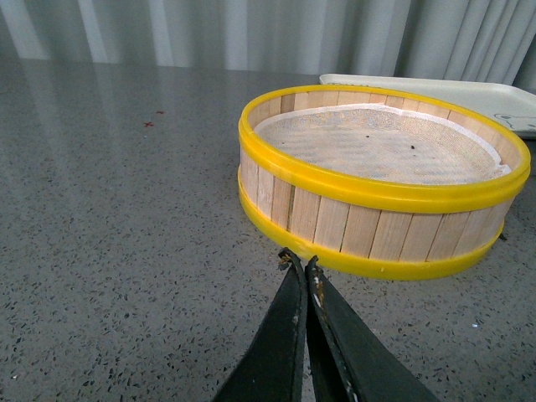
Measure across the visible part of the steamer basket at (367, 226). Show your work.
Actual size ≈ 17.7 cm
Edge pixels: (241, 159), (509, 205)
Size in pixels = sqrt((509 - 241)^2 + (205 - 159)^2) = 272 px
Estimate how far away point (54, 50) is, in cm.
70.8
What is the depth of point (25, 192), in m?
0.275
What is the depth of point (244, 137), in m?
0.234
